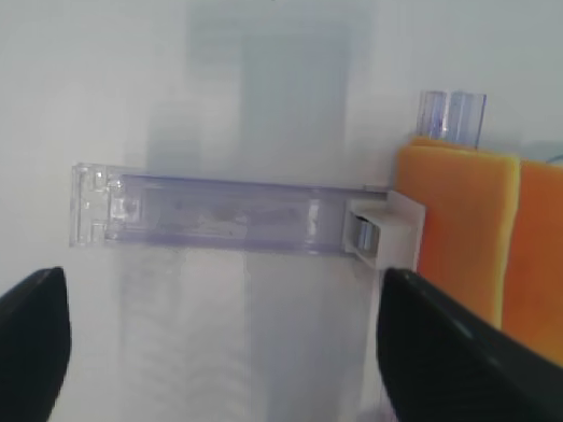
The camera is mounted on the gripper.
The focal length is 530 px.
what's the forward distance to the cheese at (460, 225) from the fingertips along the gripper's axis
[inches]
2.6 in in the pointing direction.

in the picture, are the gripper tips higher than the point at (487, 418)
Yes.

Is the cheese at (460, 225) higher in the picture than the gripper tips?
Yes.

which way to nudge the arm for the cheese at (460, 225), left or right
It's right for the cheese at (460, 225).

